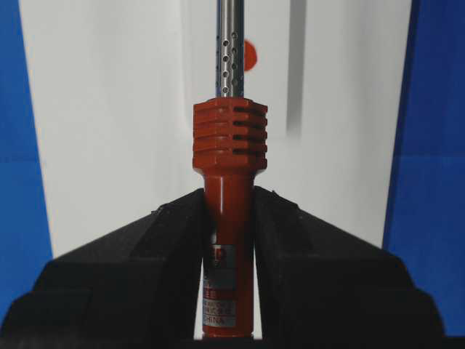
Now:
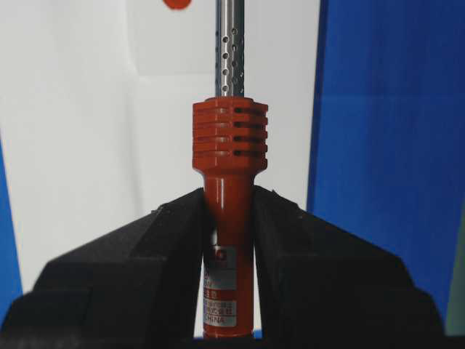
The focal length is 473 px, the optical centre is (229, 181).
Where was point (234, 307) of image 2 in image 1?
moved
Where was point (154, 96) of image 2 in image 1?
hidden
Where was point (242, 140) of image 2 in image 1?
moved
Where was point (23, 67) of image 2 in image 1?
[71, 130]
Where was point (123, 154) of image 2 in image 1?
hidden
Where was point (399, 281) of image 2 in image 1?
on the gripper
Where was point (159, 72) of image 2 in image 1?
hidden
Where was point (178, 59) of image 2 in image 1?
hidden
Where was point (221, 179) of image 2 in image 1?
moved
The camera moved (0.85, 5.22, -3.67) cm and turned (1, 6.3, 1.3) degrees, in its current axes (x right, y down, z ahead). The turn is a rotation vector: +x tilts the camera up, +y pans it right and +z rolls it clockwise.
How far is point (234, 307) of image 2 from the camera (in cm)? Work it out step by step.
Match in image 1: it moved, so can't triangulate
Depth by eye ≈ 14.7 cm
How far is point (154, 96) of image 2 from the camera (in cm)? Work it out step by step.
Match in image 1: hidden, so can't triangulate
Depth by eye ≈ 33.8 cm
